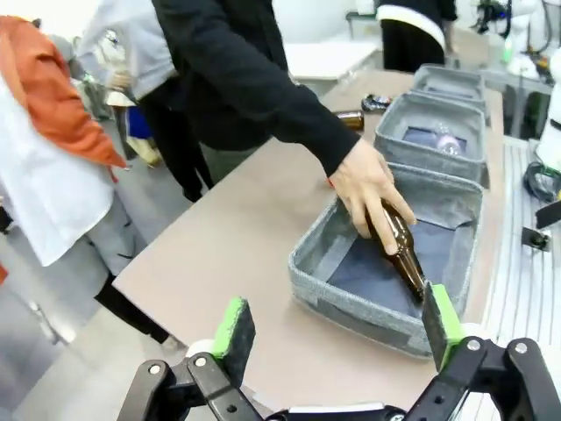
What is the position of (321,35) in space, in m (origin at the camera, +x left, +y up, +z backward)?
(-0.353, 1.568, -2.457)

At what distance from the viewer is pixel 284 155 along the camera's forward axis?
2.522 feet

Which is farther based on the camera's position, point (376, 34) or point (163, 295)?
point (376, 34)

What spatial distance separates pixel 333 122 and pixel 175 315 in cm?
38.6

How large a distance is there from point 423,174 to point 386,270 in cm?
17.9

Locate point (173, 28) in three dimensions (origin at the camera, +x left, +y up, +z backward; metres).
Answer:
(0.204, 0.354, -0.507)

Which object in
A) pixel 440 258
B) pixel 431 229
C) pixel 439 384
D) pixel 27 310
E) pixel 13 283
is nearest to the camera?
pixel 439 384

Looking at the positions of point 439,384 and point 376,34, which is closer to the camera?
point 439,384

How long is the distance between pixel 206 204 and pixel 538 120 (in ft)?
8.252

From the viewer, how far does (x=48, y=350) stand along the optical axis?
53.95 inches

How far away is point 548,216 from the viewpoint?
52.8 centimetres

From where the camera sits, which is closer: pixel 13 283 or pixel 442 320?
pixel 442 320

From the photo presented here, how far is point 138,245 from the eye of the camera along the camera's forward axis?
1.054 metres

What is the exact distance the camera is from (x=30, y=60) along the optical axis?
54.9 centimetres

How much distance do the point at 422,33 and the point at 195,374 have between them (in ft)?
5.632

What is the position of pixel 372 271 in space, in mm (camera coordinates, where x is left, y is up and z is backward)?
(-138, -84, -461)

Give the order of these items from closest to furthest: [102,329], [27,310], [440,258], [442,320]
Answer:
[442,320] → [440,258] → [102,329] → [27,310]

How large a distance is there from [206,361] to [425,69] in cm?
113.2

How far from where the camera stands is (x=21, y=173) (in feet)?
2.020

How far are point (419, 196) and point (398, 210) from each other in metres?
0.120

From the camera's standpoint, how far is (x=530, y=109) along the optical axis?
5.946 ft

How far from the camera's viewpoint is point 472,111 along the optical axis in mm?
661

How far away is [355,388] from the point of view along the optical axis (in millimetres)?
342
